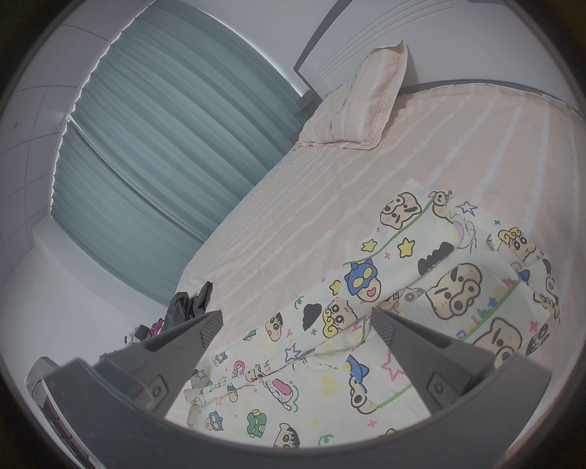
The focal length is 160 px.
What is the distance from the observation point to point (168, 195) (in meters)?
1.316

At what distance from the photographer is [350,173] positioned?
356 millimetres

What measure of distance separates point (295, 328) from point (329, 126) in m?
0.632

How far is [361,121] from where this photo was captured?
1.235 feet

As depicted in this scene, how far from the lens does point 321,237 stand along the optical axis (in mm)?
298

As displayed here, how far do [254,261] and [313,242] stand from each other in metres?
0.205

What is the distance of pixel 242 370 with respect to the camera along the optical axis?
21.8 cm

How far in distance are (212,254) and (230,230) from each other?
0.580ft

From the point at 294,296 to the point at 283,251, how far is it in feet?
0.416

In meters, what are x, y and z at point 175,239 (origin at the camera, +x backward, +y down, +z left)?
(-1.540, 0.058, 1.345)

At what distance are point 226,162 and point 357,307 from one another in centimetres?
155.5

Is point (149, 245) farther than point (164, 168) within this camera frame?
Yes

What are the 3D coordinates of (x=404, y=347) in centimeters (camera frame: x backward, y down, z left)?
(-5.4, 5.3, -5.2)

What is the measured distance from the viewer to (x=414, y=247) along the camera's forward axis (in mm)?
145

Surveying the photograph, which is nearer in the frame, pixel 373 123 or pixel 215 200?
pixel 373 123

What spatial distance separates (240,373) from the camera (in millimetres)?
217

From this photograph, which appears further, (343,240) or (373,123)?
(373,123)

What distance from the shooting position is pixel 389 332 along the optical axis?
6.8 cm

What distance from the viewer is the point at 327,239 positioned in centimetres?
28.5

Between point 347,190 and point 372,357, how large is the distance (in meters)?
0.302

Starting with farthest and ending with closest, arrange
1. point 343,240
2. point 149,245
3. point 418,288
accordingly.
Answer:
point 149,245
point 343,240
point 418,288

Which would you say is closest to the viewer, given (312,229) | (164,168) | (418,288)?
(418,288)

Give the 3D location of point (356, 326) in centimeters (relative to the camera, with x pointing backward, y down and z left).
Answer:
(-14.7, 9.8, -6.8)
